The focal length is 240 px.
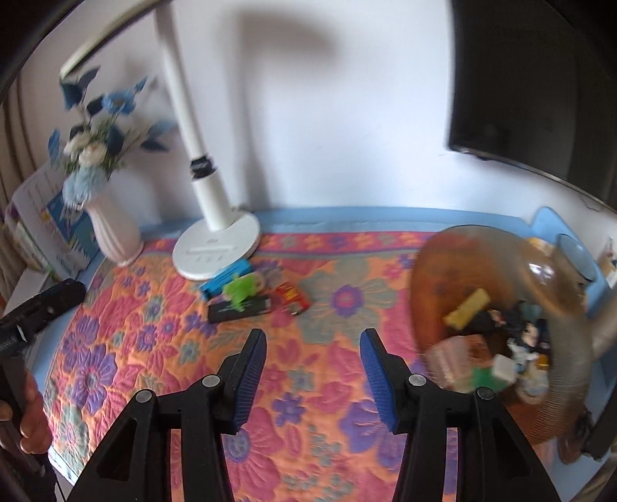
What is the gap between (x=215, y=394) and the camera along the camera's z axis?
0.224ft

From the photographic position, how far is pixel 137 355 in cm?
23.9

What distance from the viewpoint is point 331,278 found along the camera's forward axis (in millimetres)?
304

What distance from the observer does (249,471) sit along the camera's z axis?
0.155m

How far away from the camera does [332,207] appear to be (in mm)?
434

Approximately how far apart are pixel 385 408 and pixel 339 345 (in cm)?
17.1

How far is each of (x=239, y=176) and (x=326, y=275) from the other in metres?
0.250

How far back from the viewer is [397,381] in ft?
0.248

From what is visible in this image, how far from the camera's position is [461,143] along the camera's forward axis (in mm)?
229

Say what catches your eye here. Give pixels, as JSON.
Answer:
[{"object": "amber glass dish", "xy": [436, 263]}]

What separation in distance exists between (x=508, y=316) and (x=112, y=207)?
62.1 cm

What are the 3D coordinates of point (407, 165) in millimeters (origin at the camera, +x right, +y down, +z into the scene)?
(167, -186, 359)

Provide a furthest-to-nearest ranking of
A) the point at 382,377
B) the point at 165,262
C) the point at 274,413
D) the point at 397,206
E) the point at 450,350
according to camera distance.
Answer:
the point at 397,206, the point at 165,262, the point at 274,413, the point at 450,350, the point at 382,377

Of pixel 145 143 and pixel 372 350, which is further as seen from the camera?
pixel 145 143

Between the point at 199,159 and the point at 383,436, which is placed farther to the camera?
the point at 199,159

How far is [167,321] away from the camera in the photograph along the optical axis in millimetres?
276

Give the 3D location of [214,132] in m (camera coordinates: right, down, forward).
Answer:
(-0.164, -0.238, 0.331)

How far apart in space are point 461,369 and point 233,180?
1.452ft
